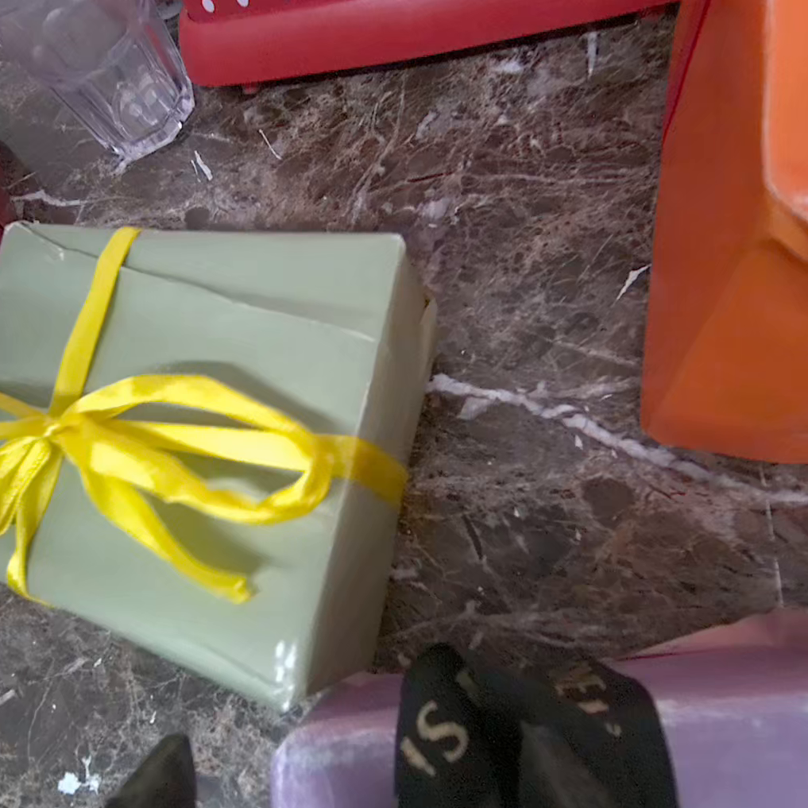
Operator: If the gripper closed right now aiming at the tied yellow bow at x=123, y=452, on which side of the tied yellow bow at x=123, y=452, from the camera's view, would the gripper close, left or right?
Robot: Right.
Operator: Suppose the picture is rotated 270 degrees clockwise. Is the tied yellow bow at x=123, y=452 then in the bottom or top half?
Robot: Bottom.
